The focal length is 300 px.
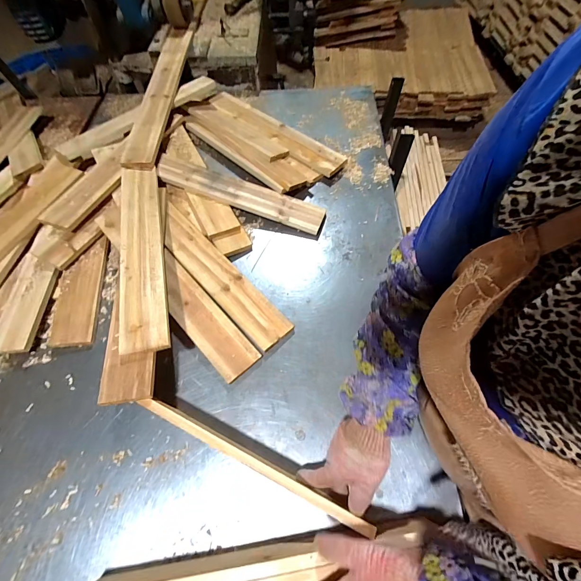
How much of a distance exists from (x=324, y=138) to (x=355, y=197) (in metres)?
0.237

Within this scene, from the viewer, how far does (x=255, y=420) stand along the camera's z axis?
1.765ft

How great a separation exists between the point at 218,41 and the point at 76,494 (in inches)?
48.24

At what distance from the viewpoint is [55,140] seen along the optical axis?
2.933 ft

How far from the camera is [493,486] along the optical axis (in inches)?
8.83

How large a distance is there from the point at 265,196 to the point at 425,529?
2.270 feet

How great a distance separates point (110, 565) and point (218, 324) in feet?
1.269

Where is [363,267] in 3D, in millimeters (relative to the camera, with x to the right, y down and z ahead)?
(165, -52, 686)

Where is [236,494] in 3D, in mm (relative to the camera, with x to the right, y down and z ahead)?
(-87, 330, 490)

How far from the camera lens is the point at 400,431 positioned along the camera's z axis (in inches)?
15.56

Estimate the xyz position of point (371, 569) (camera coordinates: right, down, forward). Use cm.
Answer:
(8.9, 30.4, 33.1)

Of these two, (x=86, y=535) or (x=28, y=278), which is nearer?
(x=86, y=535)

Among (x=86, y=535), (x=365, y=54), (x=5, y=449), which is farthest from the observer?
(x=365, y=54)

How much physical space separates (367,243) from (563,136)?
558 millimetres

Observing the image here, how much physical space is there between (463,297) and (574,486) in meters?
0.129

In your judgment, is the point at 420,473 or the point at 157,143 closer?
the point at 420,473

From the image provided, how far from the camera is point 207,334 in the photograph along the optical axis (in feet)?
1.937

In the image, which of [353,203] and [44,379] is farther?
[353,203]

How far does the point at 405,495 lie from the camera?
0.481 meters

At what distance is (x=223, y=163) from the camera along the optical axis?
85.6 centimetres

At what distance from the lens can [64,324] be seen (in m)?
0.596

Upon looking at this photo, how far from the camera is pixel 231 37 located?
38.50 inches

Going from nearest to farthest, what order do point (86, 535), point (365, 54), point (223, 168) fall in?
1. point (86, 535)
2. point (223, 168)
3. point (365, 54)
